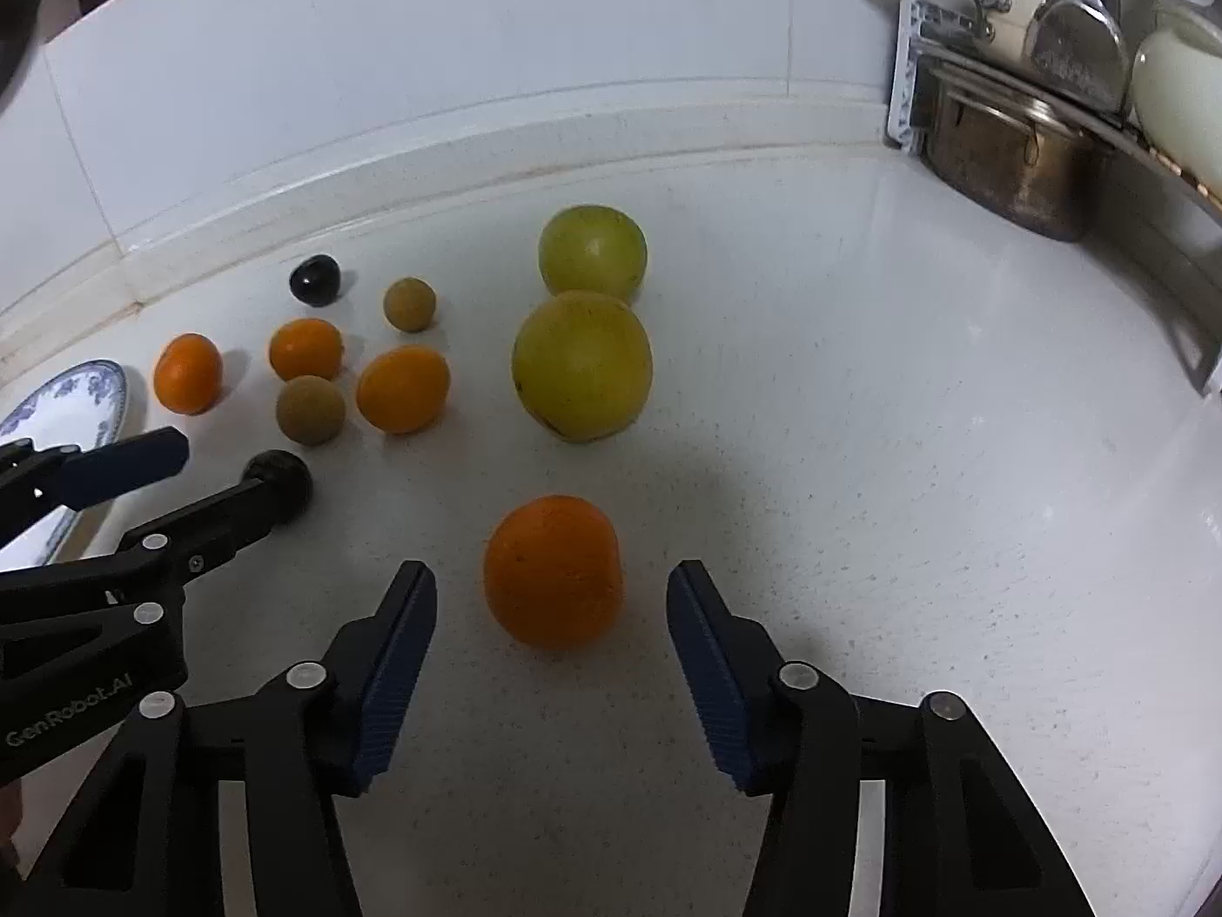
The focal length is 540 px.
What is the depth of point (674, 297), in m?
0.250
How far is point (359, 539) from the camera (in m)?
0.173
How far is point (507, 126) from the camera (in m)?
0.344
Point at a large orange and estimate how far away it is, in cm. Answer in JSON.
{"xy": [554, 589], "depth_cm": 12.1}
